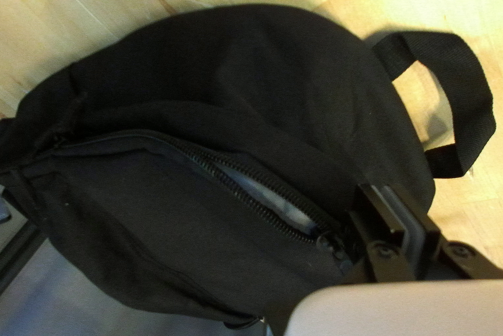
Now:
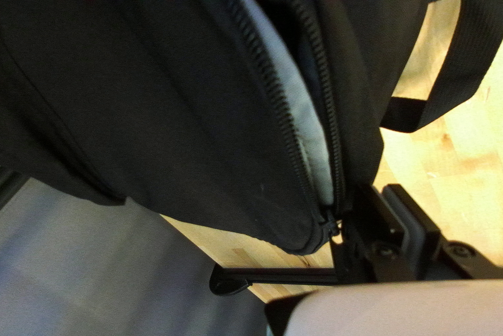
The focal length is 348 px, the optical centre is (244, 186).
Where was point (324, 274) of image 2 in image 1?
hidden
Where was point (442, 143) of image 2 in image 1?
hidden
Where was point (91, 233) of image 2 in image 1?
hidden
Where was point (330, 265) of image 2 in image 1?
hidden
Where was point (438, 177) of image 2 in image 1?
hidden
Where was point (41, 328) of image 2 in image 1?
out of view
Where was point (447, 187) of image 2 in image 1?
hidden
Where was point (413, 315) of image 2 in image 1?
on the gripper
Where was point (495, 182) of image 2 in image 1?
[469, 235]
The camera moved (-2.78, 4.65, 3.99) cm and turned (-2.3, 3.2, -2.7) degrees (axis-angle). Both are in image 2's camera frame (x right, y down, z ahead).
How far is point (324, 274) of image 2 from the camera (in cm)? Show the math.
Match in image 1: hidden, so can't triangulate
Depth: about 53.7 cm
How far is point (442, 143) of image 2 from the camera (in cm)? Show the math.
Match in image 1: hidden, so can't triangulate
Depth: about 29.5 cm
